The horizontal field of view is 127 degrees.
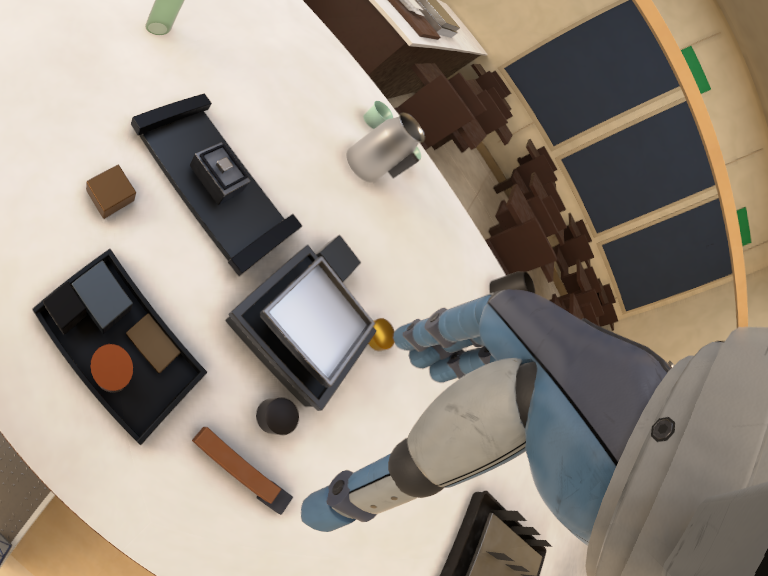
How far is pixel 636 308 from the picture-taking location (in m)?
4.519

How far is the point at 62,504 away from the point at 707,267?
6678mm

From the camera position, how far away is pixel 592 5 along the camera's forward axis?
256.7 cm

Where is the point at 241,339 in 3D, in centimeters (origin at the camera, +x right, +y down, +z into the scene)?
(-21.5, 7.8, 48.8)

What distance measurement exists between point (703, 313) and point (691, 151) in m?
2.323

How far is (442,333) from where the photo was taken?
14.5 centimetres

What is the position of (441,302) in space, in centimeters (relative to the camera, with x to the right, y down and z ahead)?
(14.9, 3.8, 89.0)

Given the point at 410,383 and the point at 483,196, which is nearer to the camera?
the point at 410,383

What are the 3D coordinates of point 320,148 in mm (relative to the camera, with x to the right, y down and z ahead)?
(-147, -322, 745)

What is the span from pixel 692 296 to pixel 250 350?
6066 mm

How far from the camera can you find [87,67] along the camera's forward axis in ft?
1.215

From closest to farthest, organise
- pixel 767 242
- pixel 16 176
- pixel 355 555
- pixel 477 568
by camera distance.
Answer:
pixel 16 176, pixel 355 555, pixel 477 568, pixel 767 242

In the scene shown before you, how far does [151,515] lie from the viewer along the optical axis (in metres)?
0.306

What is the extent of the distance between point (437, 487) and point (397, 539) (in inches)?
25.39

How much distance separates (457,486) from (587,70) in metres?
4.523

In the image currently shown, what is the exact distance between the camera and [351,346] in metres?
0.544

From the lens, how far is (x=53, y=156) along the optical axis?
0.323 meters

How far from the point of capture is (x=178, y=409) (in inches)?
15.31

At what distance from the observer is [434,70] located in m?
2.154

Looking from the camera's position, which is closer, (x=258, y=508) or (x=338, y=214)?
(x=258, y=508)

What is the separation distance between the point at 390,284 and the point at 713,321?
208.48 inches

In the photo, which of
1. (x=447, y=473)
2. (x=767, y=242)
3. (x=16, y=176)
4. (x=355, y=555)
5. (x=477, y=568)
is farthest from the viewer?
(x=767, y=242)
